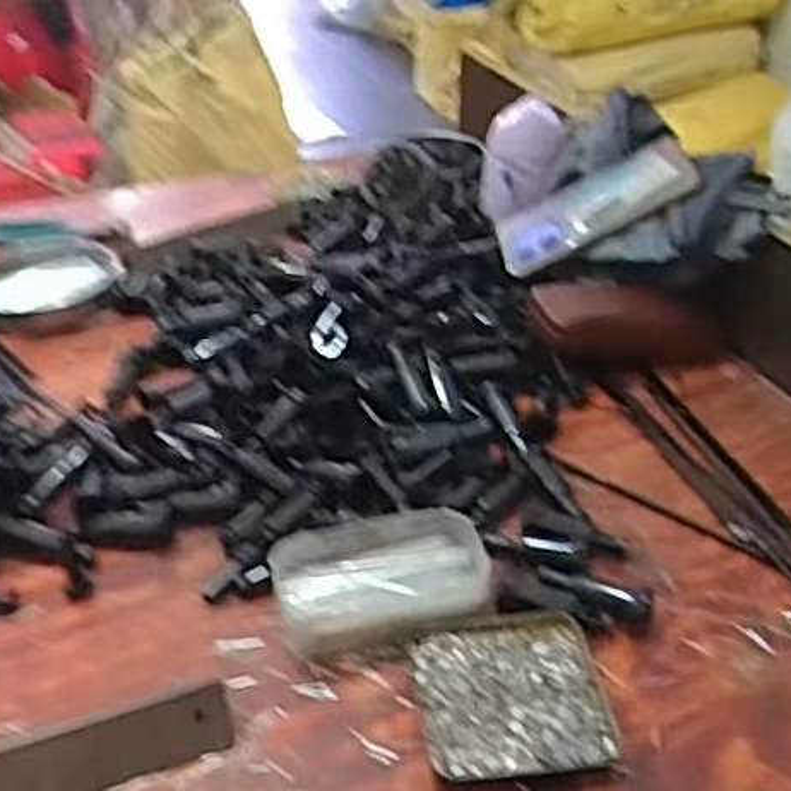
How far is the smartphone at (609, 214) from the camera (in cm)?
79.7
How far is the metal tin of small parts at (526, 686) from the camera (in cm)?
51.2
